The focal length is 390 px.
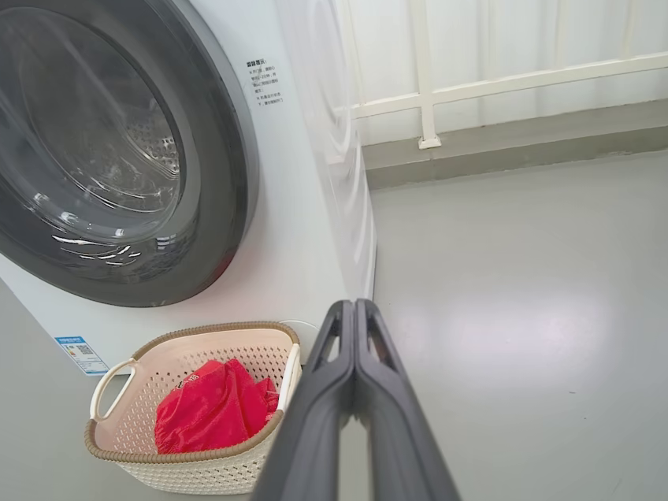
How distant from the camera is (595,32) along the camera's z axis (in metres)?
1.100

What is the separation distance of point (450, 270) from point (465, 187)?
399 mm

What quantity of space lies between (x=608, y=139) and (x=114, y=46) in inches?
49.71

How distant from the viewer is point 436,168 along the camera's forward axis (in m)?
1.222

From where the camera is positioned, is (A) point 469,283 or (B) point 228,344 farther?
(A) point 469,283

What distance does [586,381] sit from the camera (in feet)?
1.783

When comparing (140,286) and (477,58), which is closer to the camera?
(140,286)

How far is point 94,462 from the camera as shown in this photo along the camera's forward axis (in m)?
0.615

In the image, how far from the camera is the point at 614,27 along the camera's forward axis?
108.9 centimetres

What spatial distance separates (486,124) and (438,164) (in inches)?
12.30

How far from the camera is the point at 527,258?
2.646 ft

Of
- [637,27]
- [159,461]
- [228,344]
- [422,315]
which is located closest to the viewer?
[159,461]

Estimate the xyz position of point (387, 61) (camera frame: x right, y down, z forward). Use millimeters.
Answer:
(169, -602, 1211)

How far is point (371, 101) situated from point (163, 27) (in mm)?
933

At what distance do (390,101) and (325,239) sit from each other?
2.685ft

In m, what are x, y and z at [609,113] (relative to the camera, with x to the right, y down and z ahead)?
(0.888, -0.442, 1.209)

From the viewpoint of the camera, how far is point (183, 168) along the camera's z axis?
455 mm

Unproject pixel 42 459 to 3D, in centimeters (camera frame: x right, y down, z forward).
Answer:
(-49.8, 35.7, 64.3)

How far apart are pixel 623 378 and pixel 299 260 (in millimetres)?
490

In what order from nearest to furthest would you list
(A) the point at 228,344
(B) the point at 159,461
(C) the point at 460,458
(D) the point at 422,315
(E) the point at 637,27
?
1. (B) the point at 159,461
2. (C) the point at 460,458
3. (A) the point at 228,344
4. (D) the point at 422,315
5. (E) the point at 637,27

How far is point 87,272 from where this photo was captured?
563 mm

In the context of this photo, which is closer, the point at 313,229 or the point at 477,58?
the point at 313,229

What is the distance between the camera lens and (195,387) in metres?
0.493
